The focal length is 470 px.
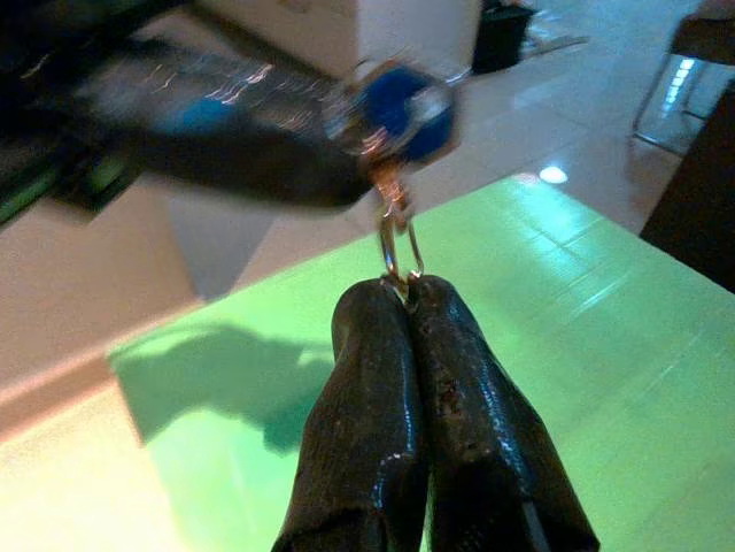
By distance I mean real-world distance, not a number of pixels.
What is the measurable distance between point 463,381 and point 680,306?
408mm

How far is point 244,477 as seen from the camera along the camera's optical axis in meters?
0.273

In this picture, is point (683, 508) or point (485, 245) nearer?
point (683, 508)

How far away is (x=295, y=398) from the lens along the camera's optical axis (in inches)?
12.23

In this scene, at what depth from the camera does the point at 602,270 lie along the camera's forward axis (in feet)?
1.353

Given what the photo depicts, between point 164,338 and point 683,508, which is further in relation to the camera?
point 164,338

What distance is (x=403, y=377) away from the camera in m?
0.065

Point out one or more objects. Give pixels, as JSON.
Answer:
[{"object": "blue tag", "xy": [404, 101]}]

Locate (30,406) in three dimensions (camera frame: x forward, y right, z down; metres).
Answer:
(0.883, -0.653, 0.258)

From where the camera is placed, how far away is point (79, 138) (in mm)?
106

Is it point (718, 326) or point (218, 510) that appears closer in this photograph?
point (218, 510)

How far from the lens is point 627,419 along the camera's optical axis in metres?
0.308

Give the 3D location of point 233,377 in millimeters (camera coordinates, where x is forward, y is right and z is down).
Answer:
(321, -93, 73)

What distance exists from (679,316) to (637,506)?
178 millimetres

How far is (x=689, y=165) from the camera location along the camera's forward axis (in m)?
0.836

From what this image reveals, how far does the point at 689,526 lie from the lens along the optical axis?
0.262 m

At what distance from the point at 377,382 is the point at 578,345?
332 mm

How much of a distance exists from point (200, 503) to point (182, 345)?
11.7 centimetres
